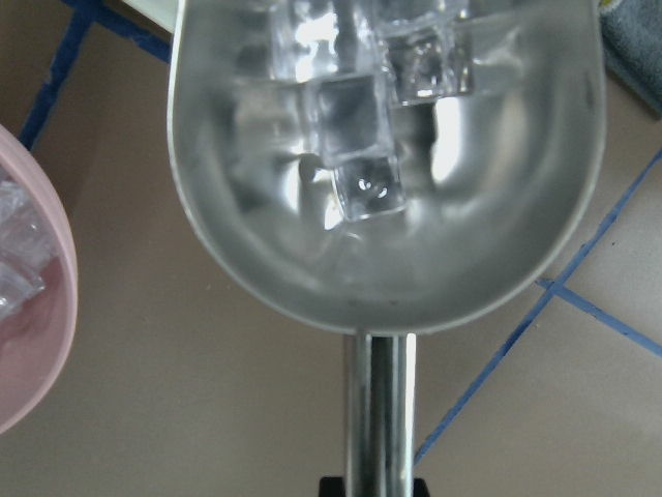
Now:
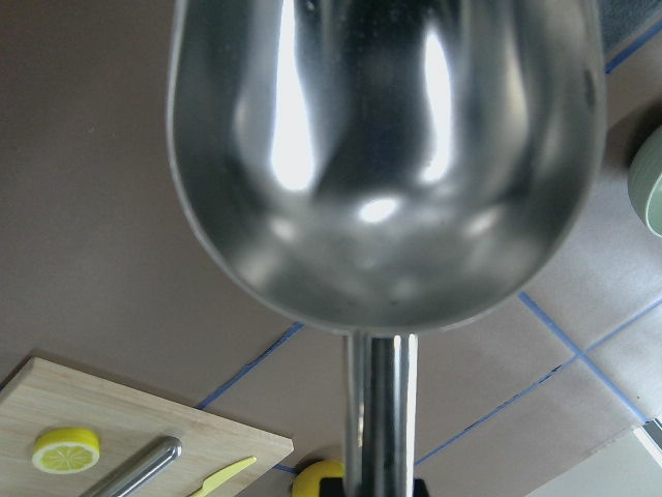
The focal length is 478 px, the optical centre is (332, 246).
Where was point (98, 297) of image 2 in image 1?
[231, 447]
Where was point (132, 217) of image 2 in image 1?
[254, 361]
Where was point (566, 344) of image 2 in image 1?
out of view
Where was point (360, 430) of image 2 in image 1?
moved
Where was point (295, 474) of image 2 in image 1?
out of view
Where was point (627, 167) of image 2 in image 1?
out of view
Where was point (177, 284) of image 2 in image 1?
[303, 418]
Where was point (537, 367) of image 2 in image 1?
out of view
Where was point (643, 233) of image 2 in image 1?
out of view
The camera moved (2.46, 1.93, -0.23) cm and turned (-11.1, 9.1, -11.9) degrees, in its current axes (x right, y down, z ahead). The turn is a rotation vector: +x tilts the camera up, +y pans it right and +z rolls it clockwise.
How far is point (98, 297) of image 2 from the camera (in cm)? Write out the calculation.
In image 1: (231, 447)
Lens distortion: small
With the camera's turn undone = (231, 447) rotated by (11.1, -9.1, 11.9) degrees = (126, 321)
Parallax in x = 126 - 98 = 28 px
Pixels from centre = 126 - 332 = -206 px
Depth = (focal length * move right - pixels from centre * move ahead) / parallax = (478 * 2.46 - (-206) * (-0.23)) / 28 = (1175.88 - 47.38) / 28 = 1128.5 / 28 = 40.3 cm
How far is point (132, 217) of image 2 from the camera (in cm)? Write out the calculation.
In image 1: (254, 361)
Lens distortion: small
With the camera's turn undone = (254, 361) rotated by (11.1, -9.1, 11.9) degrees = (163, 243)
Parallax in x = 163 - 132 = 31 px
Pixels from centre = 163 - 332 = -169 px
Depth = (focal length * move right - pixels from centre * move ahead) / parallax = (478 * 2.46 - (-169) * (-0.23)) / 31 = (1175.88 - 38.87) / 31 = 1137.01 / 31 = 36.7 cm
